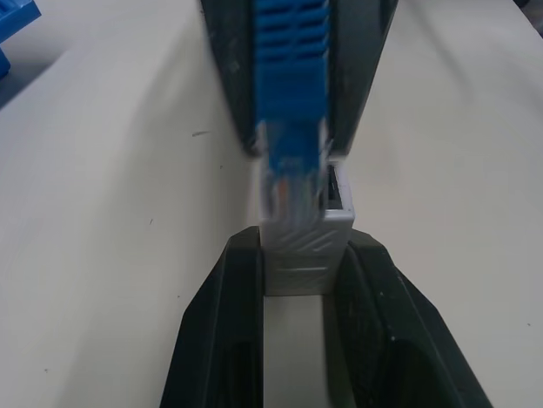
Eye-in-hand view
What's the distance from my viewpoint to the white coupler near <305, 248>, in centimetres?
The depth is 7.6 cm.
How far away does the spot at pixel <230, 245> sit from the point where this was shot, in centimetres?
Roughly 7.6 cm from the viewpoint.
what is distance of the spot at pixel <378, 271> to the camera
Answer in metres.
Close to 0.069 m.
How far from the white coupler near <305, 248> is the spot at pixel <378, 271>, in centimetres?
My estimate is 1.6 cm.
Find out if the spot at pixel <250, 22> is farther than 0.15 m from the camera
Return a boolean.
false
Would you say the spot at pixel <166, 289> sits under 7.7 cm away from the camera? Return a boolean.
false
